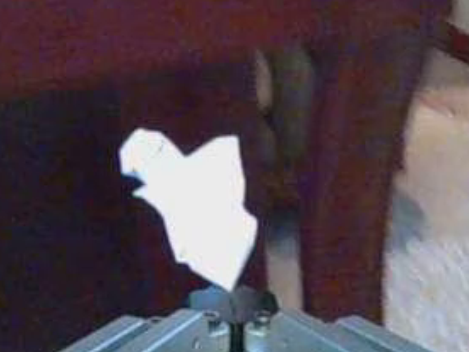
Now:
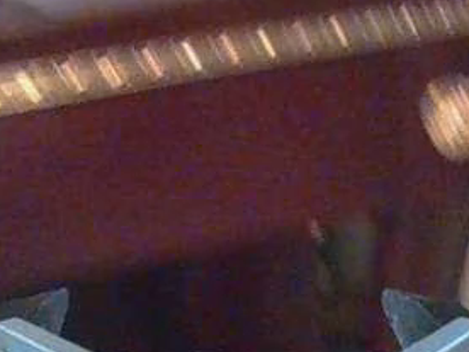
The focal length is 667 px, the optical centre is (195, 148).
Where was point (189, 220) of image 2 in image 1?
[107, 39]
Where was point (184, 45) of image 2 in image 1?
out of view
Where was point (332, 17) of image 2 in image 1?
out of view
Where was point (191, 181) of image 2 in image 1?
out of view
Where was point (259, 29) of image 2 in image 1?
out of view
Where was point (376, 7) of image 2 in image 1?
out of view
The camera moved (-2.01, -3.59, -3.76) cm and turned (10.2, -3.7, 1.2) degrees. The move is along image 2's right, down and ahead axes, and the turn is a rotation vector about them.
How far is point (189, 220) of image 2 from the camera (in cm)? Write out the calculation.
In image 1: (107, 39)
Lens distortion: small
With the camera's turn undone = (107, 39) rotated by (-10.2, 3.7, -1.2) degrees = (150, 160)
Disparity in y = 160 - 220 = -60 px
Pixels from centre = 160 - 148 = 12 px
Depth = (focal length * move down - pixels from centre * move ahead) / disparity = (667 * (-3.59) - 12 * (-3.76)) / (-60) = (-2394.53 - (-45.12)) / (-60) = -2349.41 / (-60) = 39.2 cm
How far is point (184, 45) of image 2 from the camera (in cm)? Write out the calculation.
In image 1: out of view, so can't triangulate
Depth by eye ≈ 36.2 cm
